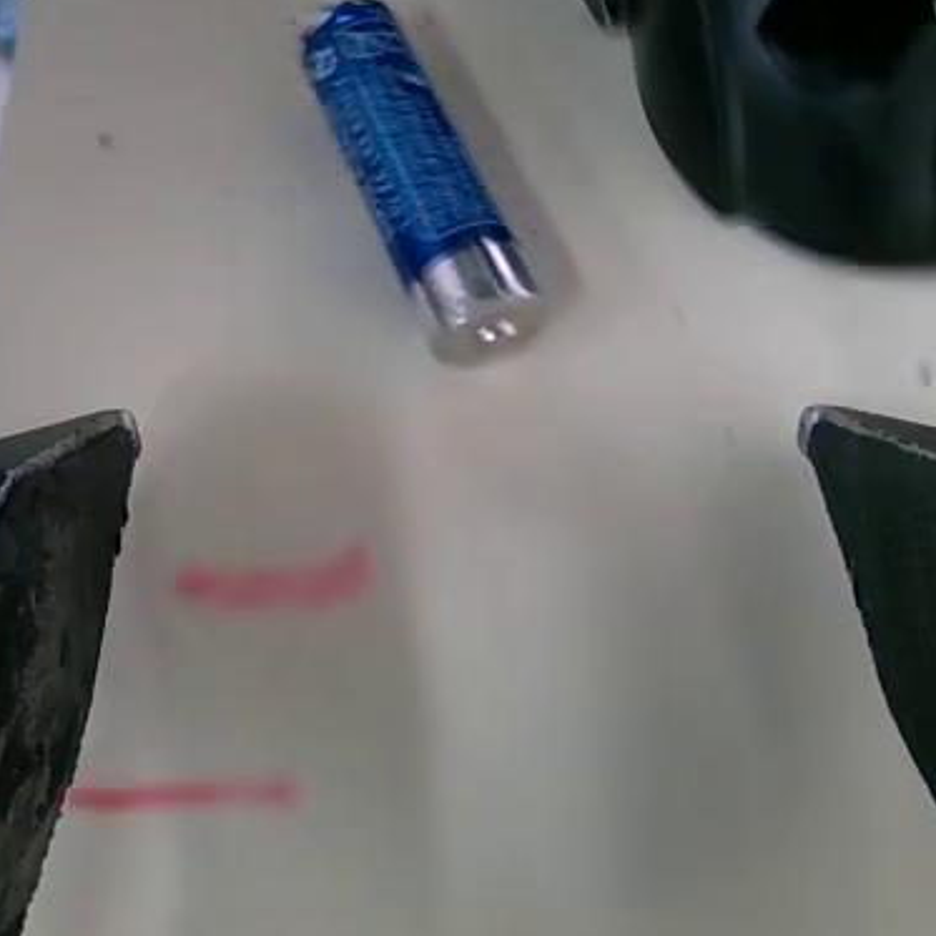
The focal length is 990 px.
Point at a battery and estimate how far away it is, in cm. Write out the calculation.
Position in the image: (445, 234)
Endpoints: (365, 203), (468, 156)
Span in pixels = √((468 - 365)² + (203 - 156)²) = 113 px
True span ≈ 1.3 cm
Depth = focal length · true span / span in pixels = 990 · 1.3 / 113 = 11.4 cm
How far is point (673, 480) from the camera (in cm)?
10.5
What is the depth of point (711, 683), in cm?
9.5
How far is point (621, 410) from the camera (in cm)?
10.8
